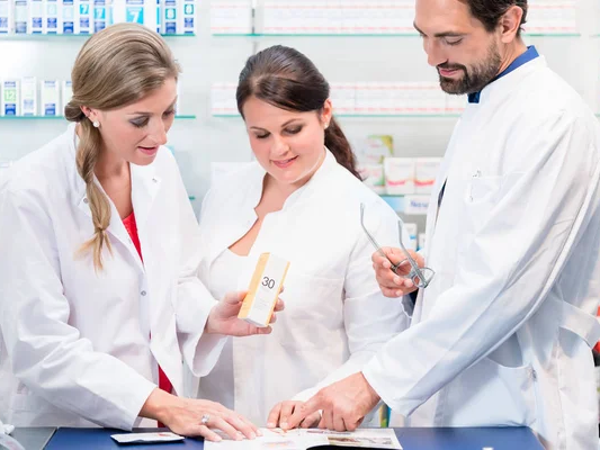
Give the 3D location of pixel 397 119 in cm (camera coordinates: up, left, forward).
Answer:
(53, -49, 446)

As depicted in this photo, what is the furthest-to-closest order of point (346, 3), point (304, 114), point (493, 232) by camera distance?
point (346, 3) > point (304, 114) > point (493, 232)

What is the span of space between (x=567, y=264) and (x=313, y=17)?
100 inches

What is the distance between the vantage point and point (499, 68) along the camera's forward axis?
2206 mm

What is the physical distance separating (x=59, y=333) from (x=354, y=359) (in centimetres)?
80

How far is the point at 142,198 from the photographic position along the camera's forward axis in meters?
2.52

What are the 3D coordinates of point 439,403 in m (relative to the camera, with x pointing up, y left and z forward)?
(-0.44, -0.35, 2.19)

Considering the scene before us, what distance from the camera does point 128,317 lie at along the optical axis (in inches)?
94.1

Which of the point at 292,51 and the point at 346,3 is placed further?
the point at 346,3

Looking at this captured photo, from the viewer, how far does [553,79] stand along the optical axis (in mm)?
2137

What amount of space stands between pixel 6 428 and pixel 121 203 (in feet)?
2.47

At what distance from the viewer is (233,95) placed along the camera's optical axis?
171 inches

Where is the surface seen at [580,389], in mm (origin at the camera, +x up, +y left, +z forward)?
(-386, -656, 2065)

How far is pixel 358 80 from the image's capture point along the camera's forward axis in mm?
4479

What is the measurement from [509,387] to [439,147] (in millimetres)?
2563

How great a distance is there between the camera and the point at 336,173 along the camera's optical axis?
8.83 ft

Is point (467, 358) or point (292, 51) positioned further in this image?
point (292, 51)

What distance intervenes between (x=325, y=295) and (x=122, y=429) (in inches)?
27.3

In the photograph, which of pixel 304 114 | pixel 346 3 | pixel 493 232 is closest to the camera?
pixel 493 232

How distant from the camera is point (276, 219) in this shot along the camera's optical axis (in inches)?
105

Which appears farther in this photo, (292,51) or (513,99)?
(292,51)

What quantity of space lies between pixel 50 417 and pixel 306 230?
89 centimetres

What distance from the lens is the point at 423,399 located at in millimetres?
2078
